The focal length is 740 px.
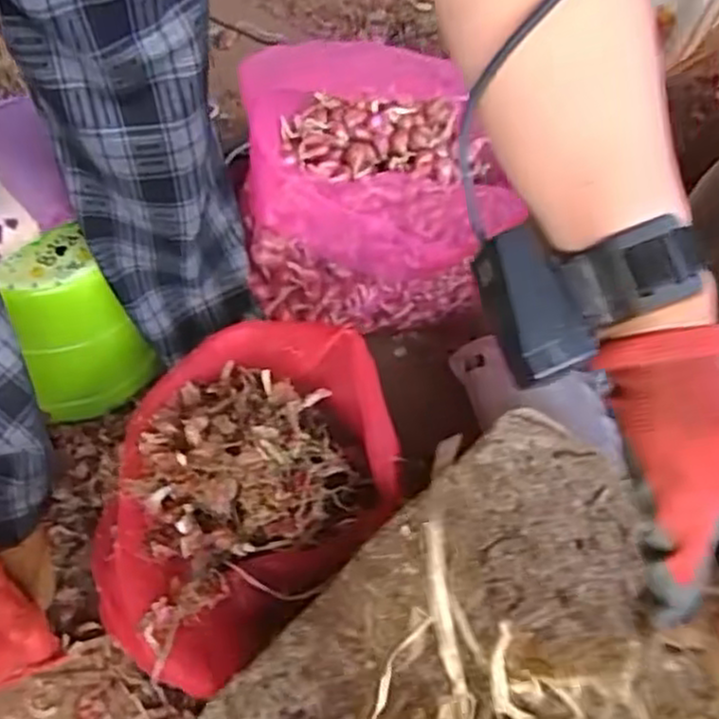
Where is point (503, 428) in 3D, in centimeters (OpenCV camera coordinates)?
(13.6, 7.3, 76.3)

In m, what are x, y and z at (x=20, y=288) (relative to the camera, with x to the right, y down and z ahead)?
(-0.414, -0.082, 0.859)

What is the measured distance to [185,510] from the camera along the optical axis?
714 mm

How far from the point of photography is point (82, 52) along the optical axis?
58.6 cm

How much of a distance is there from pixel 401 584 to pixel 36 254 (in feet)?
1.976

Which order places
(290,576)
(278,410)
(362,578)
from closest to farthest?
(362,578) → (290,576) → (278,410)

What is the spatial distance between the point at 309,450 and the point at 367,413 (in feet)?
0.252

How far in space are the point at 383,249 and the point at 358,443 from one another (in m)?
0.294

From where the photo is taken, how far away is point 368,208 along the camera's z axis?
3.405ft

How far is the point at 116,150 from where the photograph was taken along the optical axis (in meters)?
0.688

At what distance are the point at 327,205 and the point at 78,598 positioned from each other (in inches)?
24.20

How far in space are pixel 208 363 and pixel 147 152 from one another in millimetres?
246

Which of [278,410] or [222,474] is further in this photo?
[278,410]

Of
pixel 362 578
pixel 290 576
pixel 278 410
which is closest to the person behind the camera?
pixel 362 578

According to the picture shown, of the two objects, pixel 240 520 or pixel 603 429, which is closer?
pixel 240 520

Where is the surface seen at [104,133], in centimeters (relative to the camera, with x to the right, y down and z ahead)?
(-23.8, -20.3, 66.8)

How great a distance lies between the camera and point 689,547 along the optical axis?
0.324 metres

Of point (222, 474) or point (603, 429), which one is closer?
point (222, 474)

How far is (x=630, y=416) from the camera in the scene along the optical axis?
1.146 feet

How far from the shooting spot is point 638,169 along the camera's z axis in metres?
0.351

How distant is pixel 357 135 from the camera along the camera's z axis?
42.45 inches

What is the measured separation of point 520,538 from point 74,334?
0.588 meters

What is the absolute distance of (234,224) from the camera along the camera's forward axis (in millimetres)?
958
